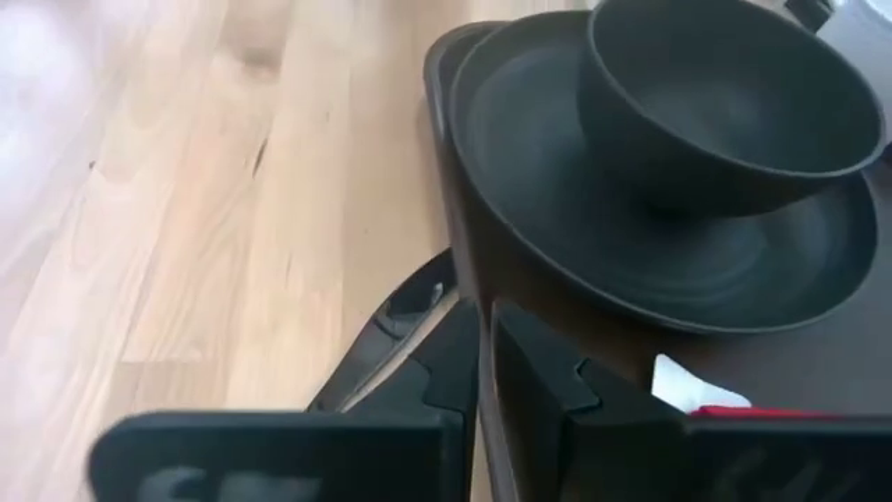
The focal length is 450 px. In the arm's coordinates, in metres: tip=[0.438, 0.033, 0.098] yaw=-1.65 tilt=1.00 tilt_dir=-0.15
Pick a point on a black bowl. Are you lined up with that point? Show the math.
Black bowl: at (732, 117)
Spot straight below the gripper: (443, 438)
Gap right in the image ≈ 0.175 m
Gap up in the image ≈ 0.180 m
Image right, in the arm's axes = (cos(yaw), sin(yaw)) = (cos(-1.65), sin(-1.65)) = (-0.079, -0.997)
Image up, in the arm's axes = (-sin(yaw), cos(yaw)) = (0.997, -0.079)
Move = gap right × image right + gap up × image up = 0.175 × (-0.079, -0.997) + 0.180 × (0.997, -0.079) = (0.166, -0.189) m
New position = tip + move = (0.438, 0.033) + (0.166, -0.189) = (0.604, -0.156) m
Distance to move = √(0.166² + (-0.189)²) = 0.252 m
Lined up (within 0.02 m)? 0.252 ≥ 0.02, so no
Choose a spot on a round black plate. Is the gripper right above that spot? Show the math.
Round black plate: at (739, 276)
Spot straight below the gripper: (443, 438)
Gap right in the image ≈ 0.162 m
Gap up in the image ≈ 0.084 m
Image right, in the arm's axes = (cos(yaw), sin(yaw)) = (cos(-1.65), sin(-1.65)) = (-0.079, -0.997)
Image up, in the arm's axes = (-sin(yaw), cos(yaw)) = (0.997, -0.079)
Move = gap right × image right + gap up × image up = 0.162 × (-0.079, -0.997) + 0.084 × (0.997, -0.079) = (0.071, -0.168) m
New position = tip + move = (0.438, 0.033) + (0.071, -0.168) = (0.509, -0.135) m
Distance to move = √(0.071² + (-0.168)²) = 0.182 m
Lined up (within 0.02 m)? 0.182 ≥ 0.02, so no
